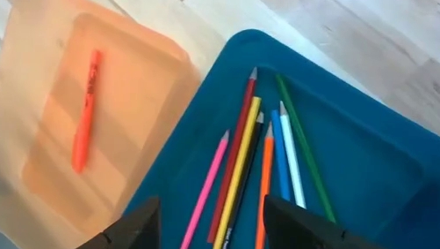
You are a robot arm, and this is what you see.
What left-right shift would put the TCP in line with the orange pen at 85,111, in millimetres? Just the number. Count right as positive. -122
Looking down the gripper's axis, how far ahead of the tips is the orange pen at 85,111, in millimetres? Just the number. 222
